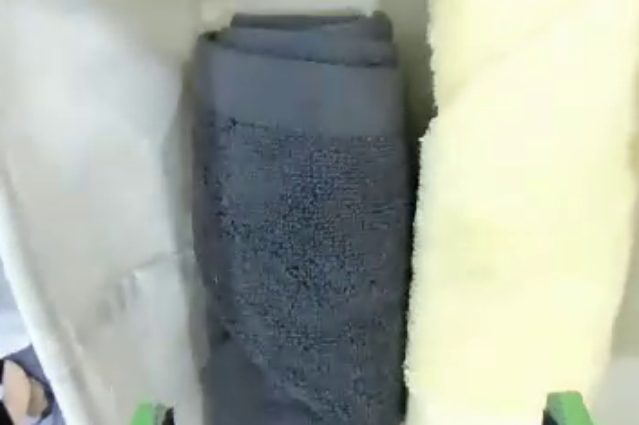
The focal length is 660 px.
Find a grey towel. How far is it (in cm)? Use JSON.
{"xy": [299, 259], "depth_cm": 21.1}
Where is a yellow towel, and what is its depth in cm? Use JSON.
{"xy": [540, 132], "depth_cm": 17.8}
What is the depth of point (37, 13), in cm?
17.5
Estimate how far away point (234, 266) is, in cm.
22.0
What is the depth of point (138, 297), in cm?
22.3
